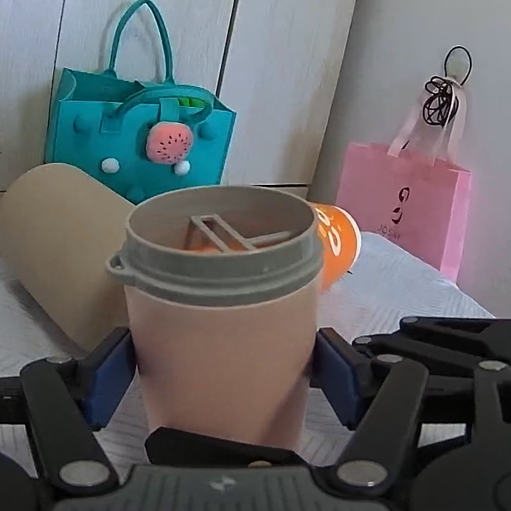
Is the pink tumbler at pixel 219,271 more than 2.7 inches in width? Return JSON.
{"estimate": false}
